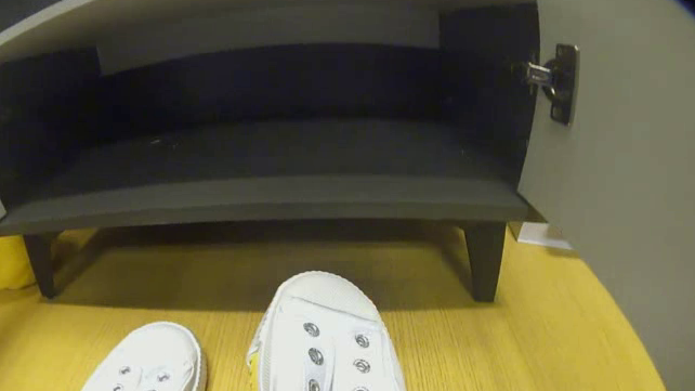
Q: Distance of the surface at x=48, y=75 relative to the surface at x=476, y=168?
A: 462 mm
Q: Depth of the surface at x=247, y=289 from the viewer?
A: 295 mm
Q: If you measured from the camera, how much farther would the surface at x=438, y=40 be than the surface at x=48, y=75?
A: 154 mm
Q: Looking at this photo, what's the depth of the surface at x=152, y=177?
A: 252 mm
